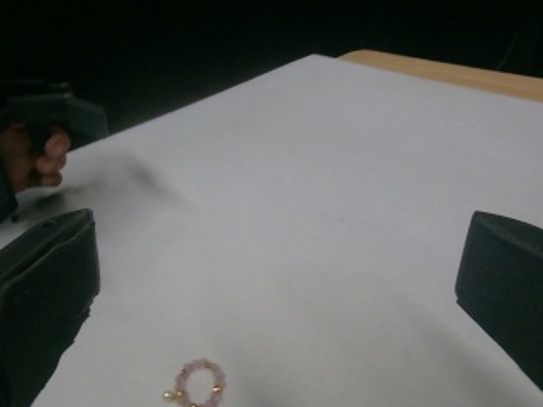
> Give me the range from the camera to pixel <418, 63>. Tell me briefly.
54.2 cm from the camera.
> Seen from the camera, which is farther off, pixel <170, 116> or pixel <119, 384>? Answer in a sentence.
Pixel <170, 116> is the farther one.
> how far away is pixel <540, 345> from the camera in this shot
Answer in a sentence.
The depth is 7.4 cm.
